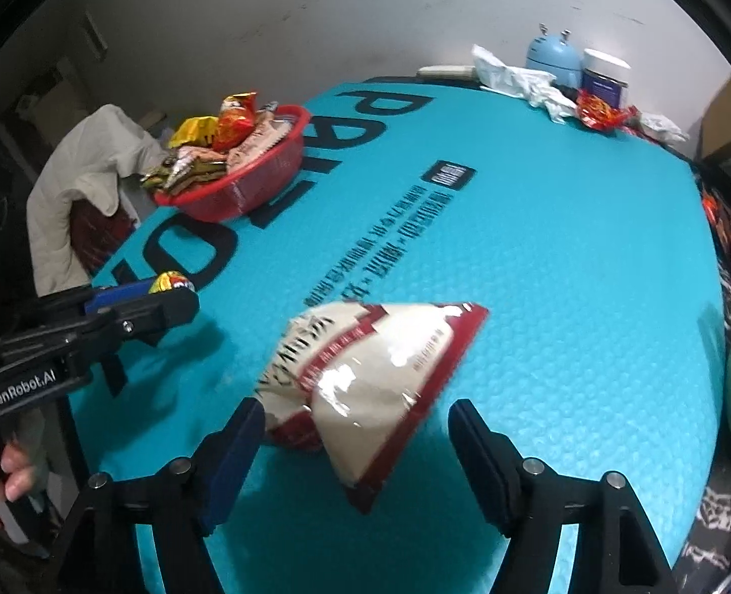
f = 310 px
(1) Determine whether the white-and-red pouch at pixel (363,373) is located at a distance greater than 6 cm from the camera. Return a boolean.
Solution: True
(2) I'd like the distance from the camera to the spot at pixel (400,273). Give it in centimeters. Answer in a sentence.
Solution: In this image, the depth of the spot at pixel (400,273) is roughly 19.5 cm.
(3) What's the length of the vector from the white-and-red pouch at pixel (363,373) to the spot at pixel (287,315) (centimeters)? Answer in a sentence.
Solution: The actual distance between the white-and-red pouch at pixel (363,373) and the spot at pixel (287,315) is close to 10.3 cm.
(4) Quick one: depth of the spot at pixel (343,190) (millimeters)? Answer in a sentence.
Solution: The estimated depth of the spot at pixel (343,190) from the camera is 263 mm.
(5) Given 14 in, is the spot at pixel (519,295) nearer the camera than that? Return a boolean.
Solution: True
